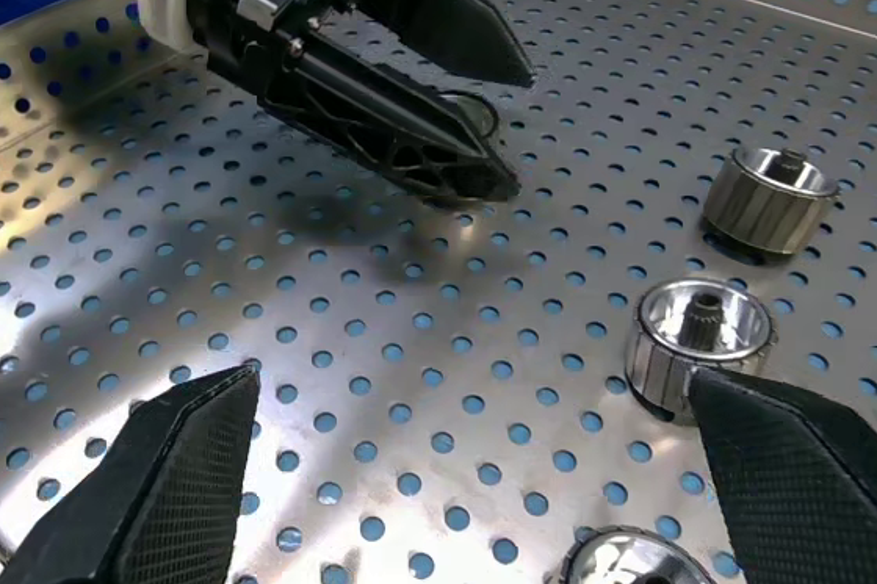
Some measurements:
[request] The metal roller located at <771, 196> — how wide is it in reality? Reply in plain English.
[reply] Probably around 1.4 in.
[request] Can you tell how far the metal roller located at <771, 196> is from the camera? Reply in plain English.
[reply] I'd estimate 7.8 in.
